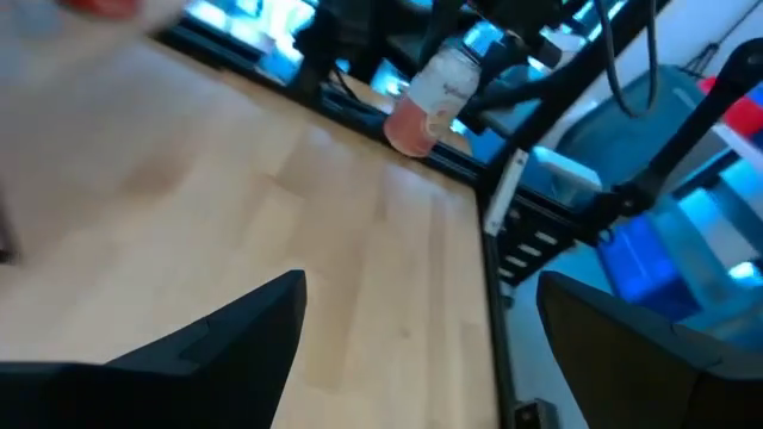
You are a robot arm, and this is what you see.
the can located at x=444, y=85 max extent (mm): 133
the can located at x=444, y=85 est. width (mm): 63
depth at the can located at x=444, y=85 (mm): 424
